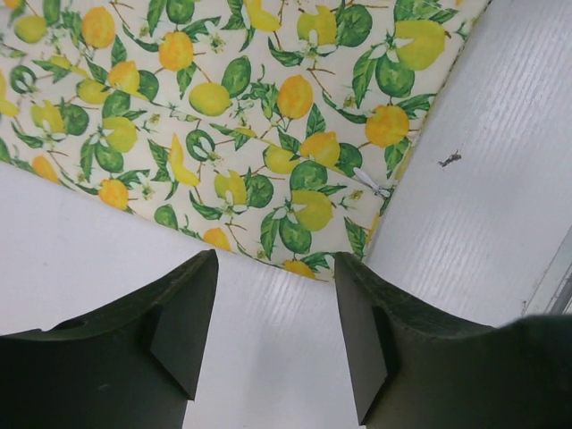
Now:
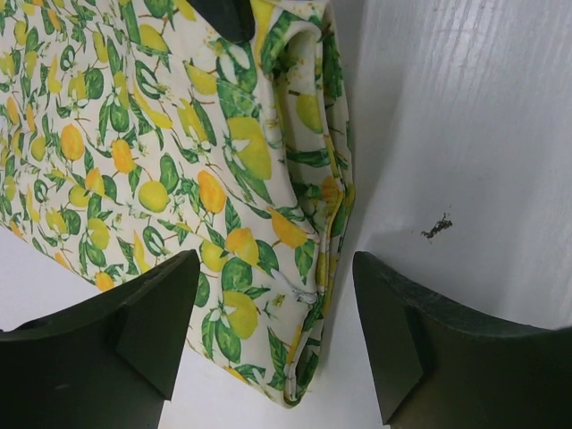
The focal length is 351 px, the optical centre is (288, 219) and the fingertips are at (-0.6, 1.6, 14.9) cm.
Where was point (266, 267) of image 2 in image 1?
[344, 167]
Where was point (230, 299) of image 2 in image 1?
[299, 198]
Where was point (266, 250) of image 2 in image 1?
[350, 152]
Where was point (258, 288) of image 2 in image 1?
[334, 186]
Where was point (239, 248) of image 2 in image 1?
[317, 151]
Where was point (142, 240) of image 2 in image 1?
[184, 145]
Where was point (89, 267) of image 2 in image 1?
[95, 173]
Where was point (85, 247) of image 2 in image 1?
[94, 149]
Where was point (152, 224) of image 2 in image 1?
[202, 128]
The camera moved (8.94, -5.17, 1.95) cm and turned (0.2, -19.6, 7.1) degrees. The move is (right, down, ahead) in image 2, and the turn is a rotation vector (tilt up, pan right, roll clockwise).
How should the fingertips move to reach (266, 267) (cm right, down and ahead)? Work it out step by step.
Match in image 1: (344, 167)
Lens distortion: small
Corrected for the turn = (344, 167) rotated by (-0.2, 19.6, -7.1) degrees = (471, 147)
Shift in x = 471 − 266 = 205 px
Pixels from centre = 471 − 288 = 183 px
Depth = (focal length × move right − pixels from centre × move ahead) / shift = (351 × 8.94 − 183 × 1.95) / 205 = (3137.94 − 356.85) / 205 = 2781.09 / 205 = 13.6 cm
Right of the camera = (x − centre x) × depth / focal length = (266 − 288) × 13.6 / 351 = -0.9 cm
Down from the camera = (y − centre y) × depth / focal length = (267 − 219) × 13.6 / 351 = 1.9 cm
Offset = (right, down, depth) − fingertips = (-0.9, 1.9, 13.6) − (-0.6, 1.6, 14.9) = (-0.3, 0.3, -1.3) cm
Between the fingers? yes
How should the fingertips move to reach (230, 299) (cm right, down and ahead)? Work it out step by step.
Match in image 1: (299, 198)
Lens distortion: small
Corrected for the turn = (299, 198) rotated by (-0.2, 19.6, -7.1) degrees = (422, 189)
Shift in x = 422 − 230 = 192 px
Pixels from centre = 422 − 288 = 134 px
Depth = (focal length × move right − pixels from centre × move ahead) / shift = (351 × 8.94 − 134 × 1.95) / 192 = (3137.94 − 261.3) / 192 = 2876.64 / 192 = 15.0 cm
Right of the camera = (x − centre x) × depth / focal length = (230 − 288) × 15.0 / 351 = -2.5 cm
Down from the camera = (y − centre y) × depth / focal length = (299 − 219) × 15.0 / 351 = 3.4 cm
Offset = (right, down, depth) − fingertips = (-2.5, 3.4, 15.0) − (-0.6, 1.6, 14.9) = (-1.9, 1.8, 0.1) cm
Between the fingers? maybe
